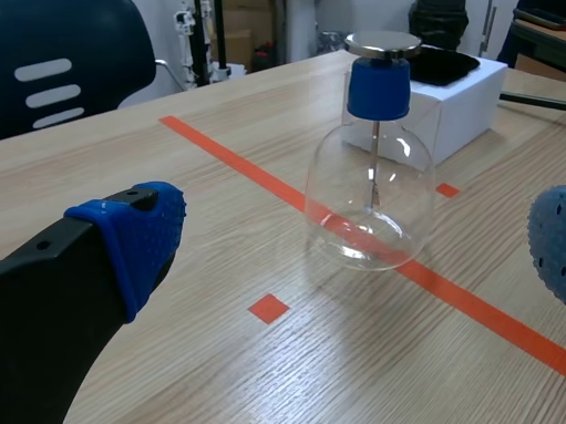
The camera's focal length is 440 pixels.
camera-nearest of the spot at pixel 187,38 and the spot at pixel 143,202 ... The spot at pixel 143,202
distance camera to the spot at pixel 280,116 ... 22in
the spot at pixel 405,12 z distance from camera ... 96in
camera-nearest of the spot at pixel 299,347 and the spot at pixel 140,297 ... The spot at pixel 140,297
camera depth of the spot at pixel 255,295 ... 12in
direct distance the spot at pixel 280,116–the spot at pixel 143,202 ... 18in
